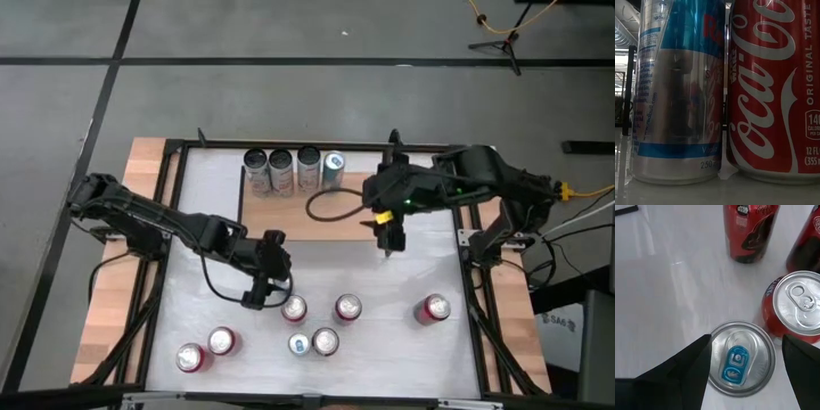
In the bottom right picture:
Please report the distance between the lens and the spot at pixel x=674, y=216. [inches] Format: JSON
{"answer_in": 12.8}
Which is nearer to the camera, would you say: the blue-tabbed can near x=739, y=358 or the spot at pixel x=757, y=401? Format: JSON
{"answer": "blue-tabbed can near x=739, y=358"}
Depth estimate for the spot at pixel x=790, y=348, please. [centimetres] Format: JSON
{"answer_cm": 9.0}
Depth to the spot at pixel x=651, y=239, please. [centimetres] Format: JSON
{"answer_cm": 31.6}
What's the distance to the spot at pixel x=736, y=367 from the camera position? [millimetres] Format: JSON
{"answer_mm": 122}
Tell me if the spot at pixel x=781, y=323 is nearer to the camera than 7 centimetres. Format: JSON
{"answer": false}
